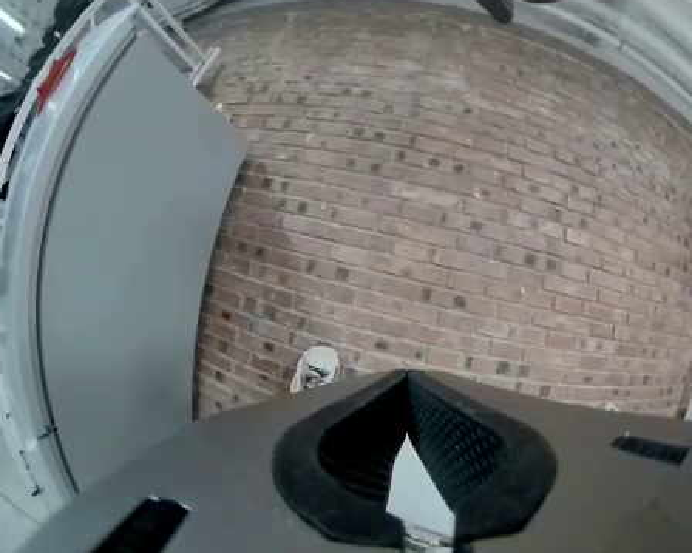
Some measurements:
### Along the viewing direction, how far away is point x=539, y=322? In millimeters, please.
The camera is 549 mm from point x=539, y=322.

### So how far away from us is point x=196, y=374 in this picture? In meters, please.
Looks like 0.831 m.

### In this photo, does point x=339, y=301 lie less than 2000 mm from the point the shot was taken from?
Yes

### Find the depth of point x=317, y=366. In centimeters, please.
Point x=317, y=366 sits about 58.7 cm away.

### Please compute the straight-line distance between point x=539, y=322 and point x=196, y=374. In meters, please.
Straight line: 1.209 m.

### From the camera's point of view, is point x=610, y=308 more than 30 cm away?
Yes

